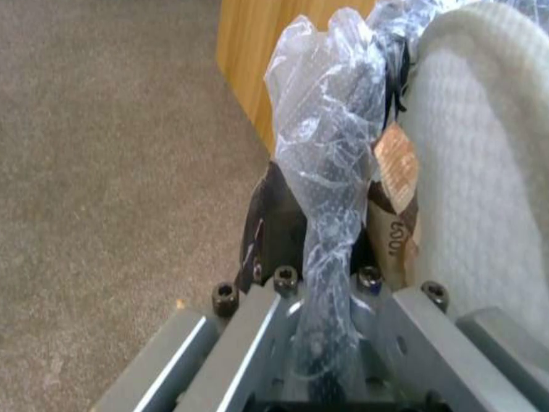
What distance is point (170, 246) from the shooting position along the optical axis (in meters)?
0.464

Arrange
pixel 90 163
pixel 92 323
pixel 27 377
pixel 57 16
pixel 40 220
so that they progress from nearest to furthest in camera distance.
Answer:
1. pixel 27 377
2. pixel 92 323
3. pixel 40 220
4. pixel 90 163
5. pixel 57 16

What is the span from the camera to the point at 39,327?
14.34 inches

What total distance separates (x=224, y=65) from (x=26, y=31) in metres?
0.389

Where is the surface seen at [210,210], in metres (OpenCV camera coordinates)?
(-0.108, 0.006, 0.517)

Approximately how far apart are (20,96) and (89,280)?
311mm

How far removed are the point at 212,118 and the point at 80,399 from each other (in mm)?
425

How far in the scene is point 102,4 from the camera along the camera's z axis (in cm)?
72.1

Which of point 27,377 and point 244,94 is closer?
point 27,377

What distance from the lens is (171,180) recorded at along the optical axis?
0.526 m

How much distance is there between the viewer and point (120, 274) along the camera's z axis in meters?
0.421

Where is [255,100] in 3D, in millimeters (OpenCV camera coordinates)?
(-38, -162, 624)

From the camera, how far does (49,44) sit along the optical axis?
604mm

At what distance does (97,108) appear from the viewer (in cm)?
55.8

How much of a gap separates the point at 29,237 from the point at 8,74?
0.279 meters

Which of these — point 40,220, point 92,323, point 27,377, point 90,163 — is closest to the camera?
point 27,377

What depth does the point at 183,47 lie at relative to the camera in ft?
2.385

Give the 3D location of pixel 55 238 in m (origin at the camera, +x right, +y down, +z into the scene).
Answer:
(-0.304, 0.034, 0.421)

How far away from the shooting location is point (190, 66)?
69.6 cm

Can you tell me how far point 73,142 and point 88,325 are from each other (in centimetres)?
25.1

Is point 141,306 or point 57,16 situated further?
point 57,16

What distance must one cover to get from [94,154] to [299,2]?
38.3 cm

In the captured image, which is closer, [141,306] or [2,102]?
[141,306]
